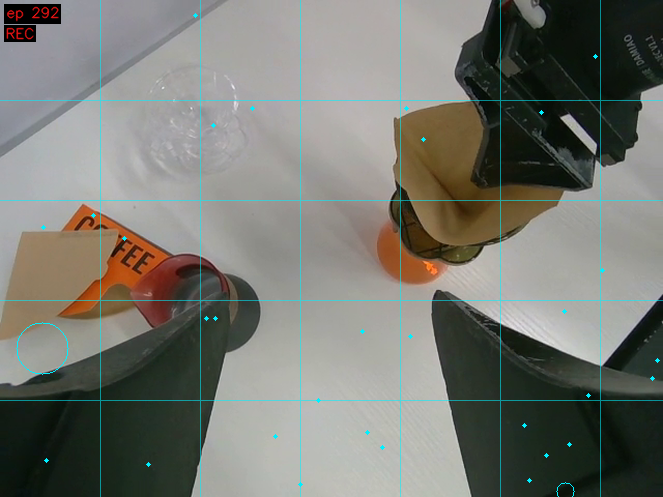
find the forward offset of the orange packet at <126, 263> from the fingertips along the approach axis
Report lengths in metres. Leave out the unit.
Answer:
0.180
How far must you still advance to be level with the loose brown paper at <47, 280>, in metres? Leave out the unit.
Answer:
0.163
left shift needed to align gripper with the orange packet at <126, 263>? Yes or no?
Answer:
Yes
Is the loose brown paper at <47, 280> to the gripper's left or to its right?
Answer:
left
